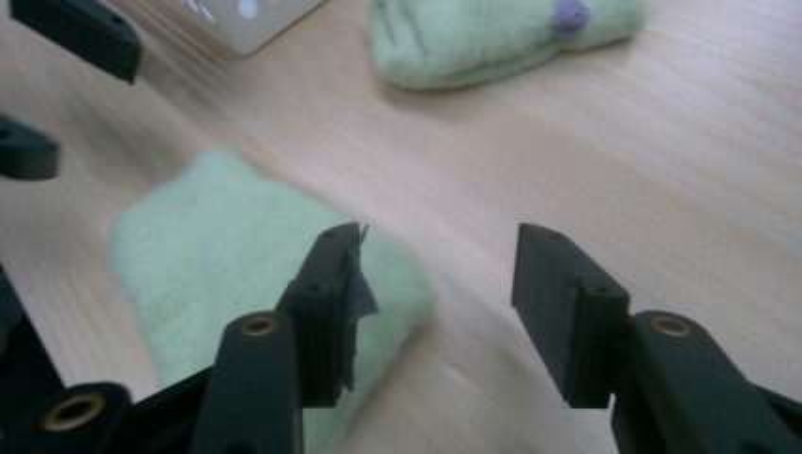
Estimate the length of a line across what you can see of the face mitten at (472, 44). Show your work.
Actual span ≈ 9.7 cm
Endpoints: (373, 44), (602, 44)
Span in pixels = 602 - 373 = 229 px
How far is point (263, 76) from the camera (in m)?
0.199
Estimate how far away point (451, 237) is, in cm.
14.6
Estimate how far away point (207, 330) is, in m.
0.122
